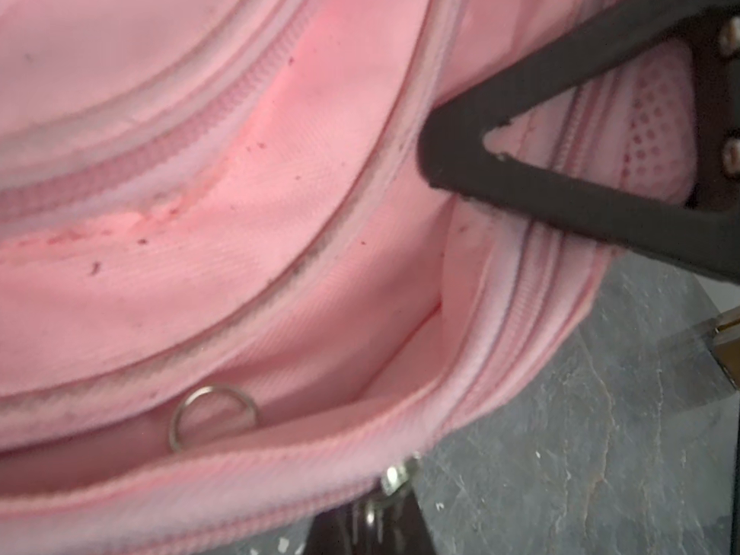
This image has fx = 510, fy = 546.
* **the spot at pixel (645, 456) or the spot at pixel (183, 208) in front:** the spot at pixel (183, 208)
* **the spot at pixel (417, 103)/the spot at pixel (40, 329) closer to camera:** the spot at pixel (40, 329)
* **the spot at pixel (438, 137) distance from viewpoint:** 0.11 meters
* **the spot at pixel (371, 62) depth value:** 0.11 meters
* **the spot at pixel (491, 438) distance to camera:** 0.23 meters
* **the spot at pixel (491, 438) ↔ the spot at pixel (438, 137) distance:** 0.16 meters
